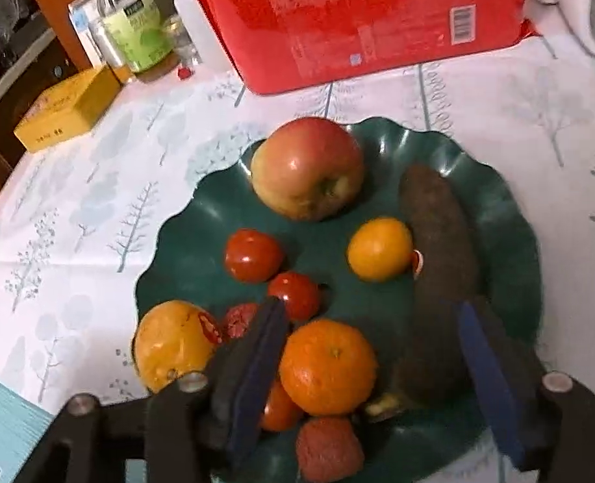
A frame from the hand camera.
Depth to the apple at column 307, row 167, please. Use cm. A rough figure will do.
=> 22 cm
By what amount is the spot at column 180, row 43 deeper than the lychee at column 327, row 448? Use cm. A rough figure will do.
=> 30 cm
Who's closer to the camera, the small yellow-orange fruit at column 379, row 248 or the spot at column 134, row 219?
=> the small yellow-orange fruit at column 379, row 248
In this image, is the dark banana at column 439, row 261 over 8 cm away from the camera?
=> yes
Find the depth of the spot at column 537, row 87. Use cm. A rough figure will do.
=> 27 cm
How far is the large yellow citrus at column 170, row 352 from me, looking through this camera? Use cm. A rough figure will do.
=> 19 cm
